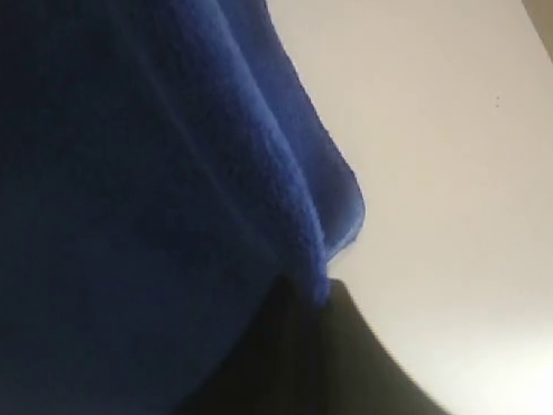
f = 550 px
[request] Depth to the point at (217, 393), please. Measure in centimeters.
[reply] The point at (217, 393) appears at a camera distance of 7.6 centimeters.
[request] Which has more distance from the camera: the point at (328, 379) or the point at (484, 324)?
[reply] In this photo, of the point at (484, 324) and the point at (328, 379), the more distant one is the point at (484, 324).
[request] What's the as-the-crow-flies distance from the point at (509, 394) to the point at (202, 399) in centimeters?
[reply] The vector from the point at (509, 394) to the point at (202, 399) has a length of 29.8 centimeters.
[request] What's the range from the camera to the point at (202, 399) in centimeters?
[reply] Along the camera's viewing axis, the point at (202, 399) is 7.4 centimeters out.
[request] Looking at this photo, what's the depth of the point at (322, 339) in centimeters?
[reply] The point at (322, 339) appears at a camera distance of 9.3 centimeters.
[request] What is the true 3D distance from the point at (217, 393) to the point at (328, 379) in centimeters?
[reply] Measured in 3D, the distance from the point at (217, 393) to the point at (328, 379) is 2.0 centimeters.
